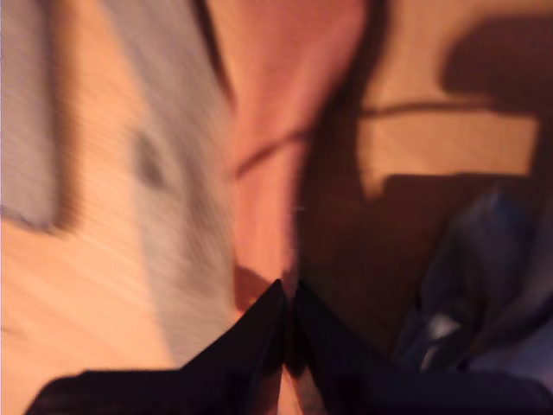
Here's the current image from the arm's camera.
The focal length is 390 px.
Does the surface at [484, 224] sit beyond the 10in mark from the camera?
Answer: No
Checking: how far is the surface at [439, 334] from my camera right now? A rough figure will do.
Answer: Approximately 7in
Looking at this photo, what's the depth of the surface at [42, 347]? A rough figure will do.
Answer: Approximately 9in
Need the closer of the surface at [537, 128] and the surface at [136, 194] to the camera.
Answer: The surface at [537, 128]
Under 4in from the camera, the surface at [22, 186]?
Answer: No
distance camera the surface at [45, 309]
A rough figure will do.
Answer: Approximately 9in
Next, the distance between the surface at [439, 334] and the surface at [22, 186]. A rough figure will do.
Answer: Approximately 9in
Find the real distance, not the image one, between the surface at [537, 128] and the surface at [484, 224]. A rough figure will do.
Answer: Approximately 2in
